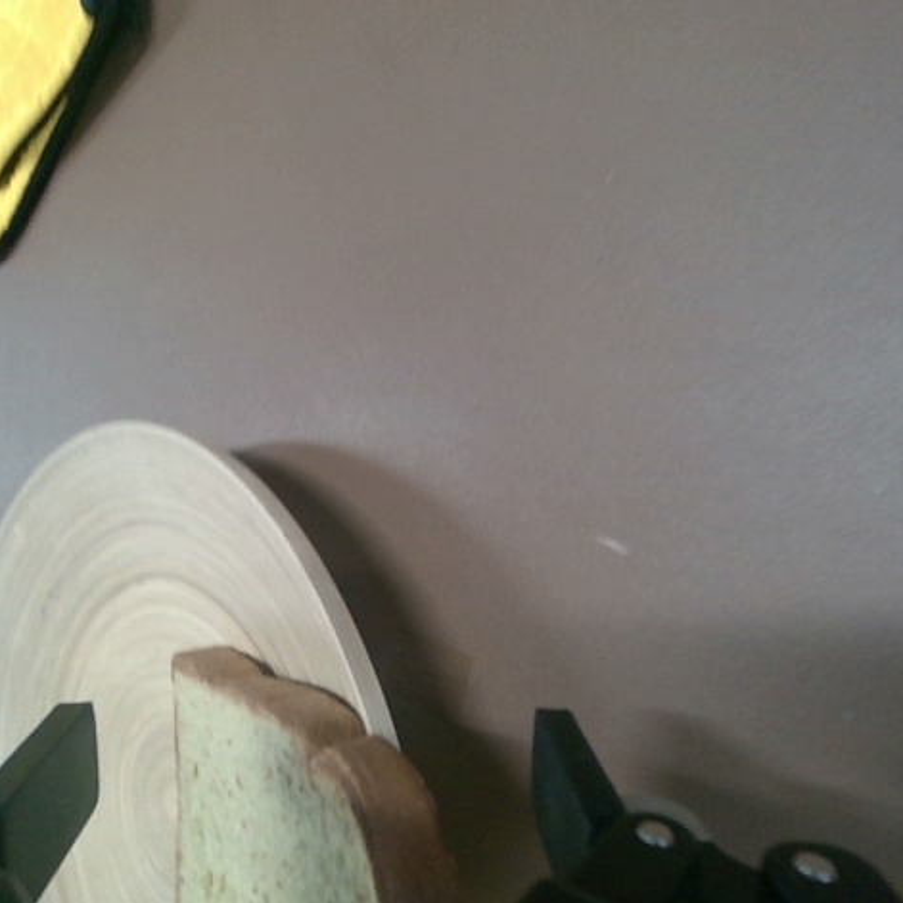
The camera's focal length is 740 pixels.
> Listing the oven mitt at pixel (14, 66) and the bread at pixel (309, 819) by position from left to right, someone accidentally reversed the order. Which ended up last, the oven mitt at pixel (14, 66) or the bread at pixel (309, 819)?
the oven mitt
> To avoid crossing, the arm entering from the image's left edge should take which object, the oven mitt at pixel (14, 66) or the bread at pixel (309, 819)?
the oven mitt
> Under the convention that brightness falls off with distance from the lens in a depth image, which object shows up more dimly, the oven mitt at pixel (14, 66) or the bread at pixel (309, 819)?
the oven mitt
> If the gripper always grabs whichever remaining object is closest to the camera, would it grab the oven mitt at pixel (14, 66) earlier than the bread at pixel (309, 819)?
no
